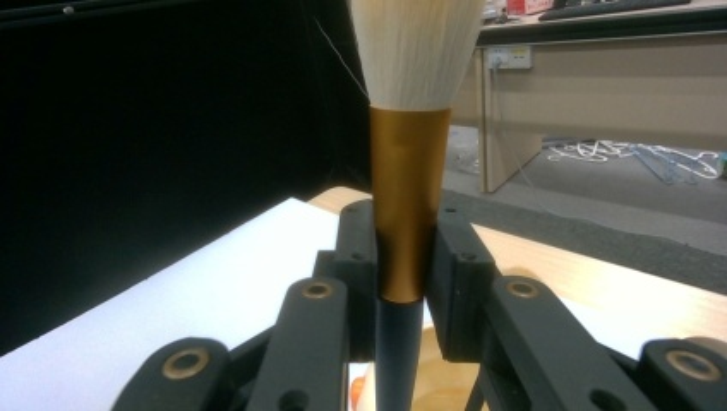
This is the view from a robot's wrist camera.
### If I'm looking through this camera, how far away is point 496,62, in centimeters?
153.0

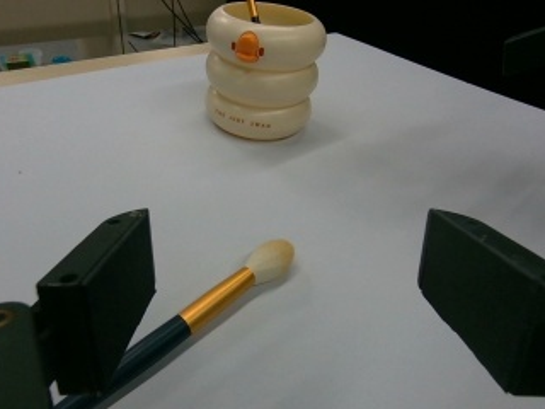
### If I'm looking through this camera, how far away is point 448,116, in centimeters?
44.8

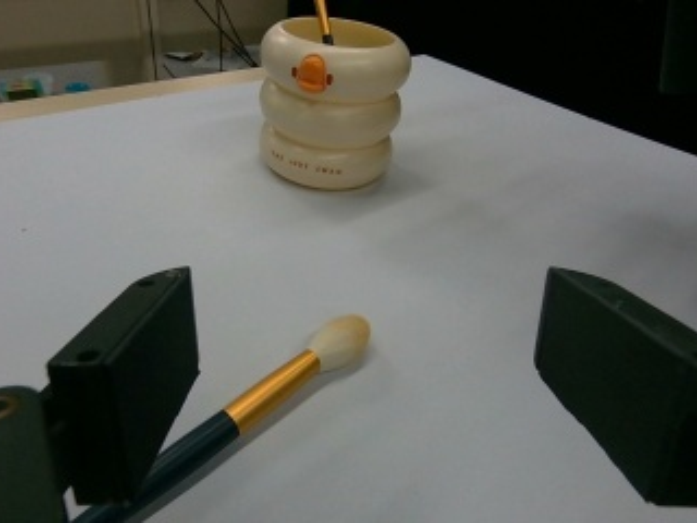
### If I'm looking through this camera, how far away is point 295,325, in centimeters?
24.0

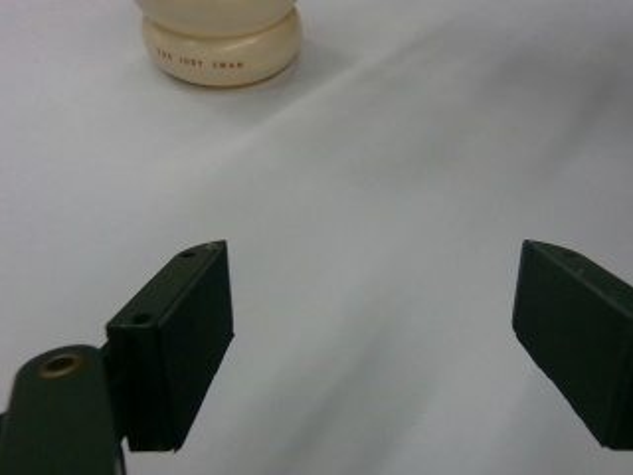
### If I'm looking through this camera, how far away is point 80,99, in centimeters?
26.7

